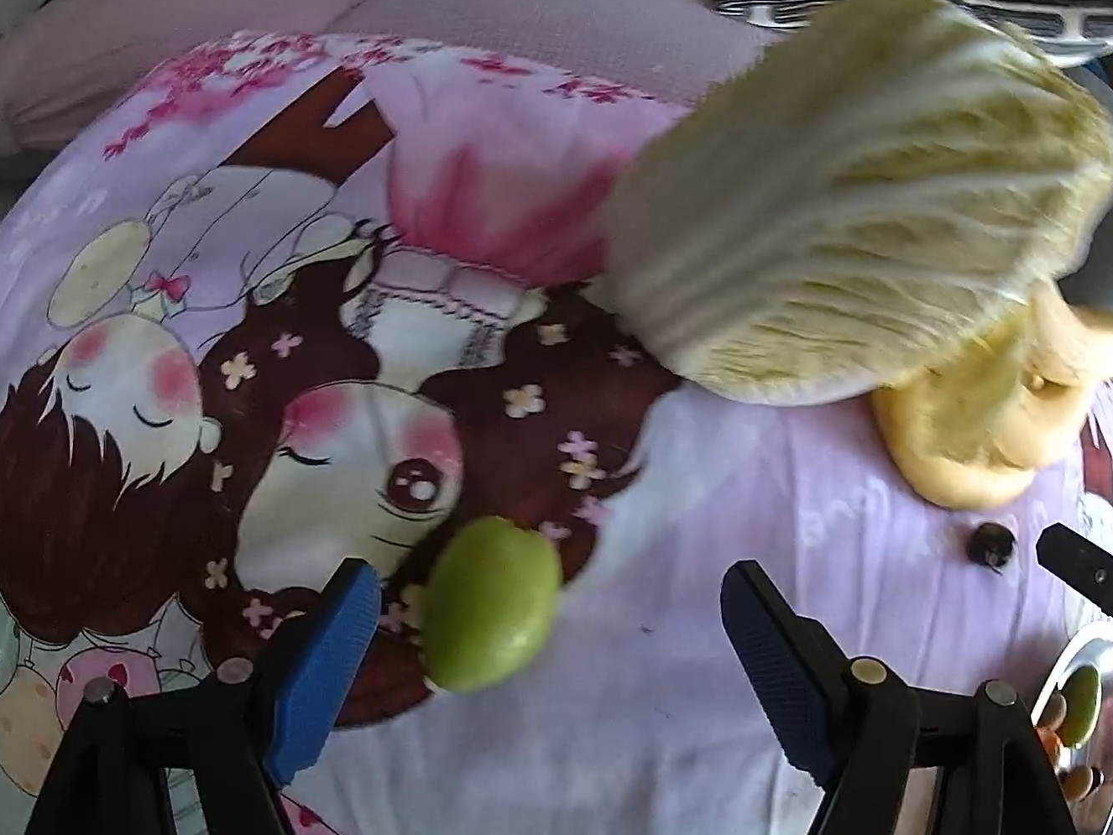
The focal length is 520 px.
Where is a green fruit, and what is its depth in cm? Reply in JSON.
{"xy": [490, 597], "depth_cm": 13.0}
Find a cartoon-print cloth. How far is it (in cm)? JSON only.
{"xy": [290, 320], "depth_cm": 17.5}
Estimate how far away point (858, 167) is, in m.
0.080
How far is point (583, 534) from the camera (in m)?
0.170
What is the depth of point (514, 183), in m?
0.223
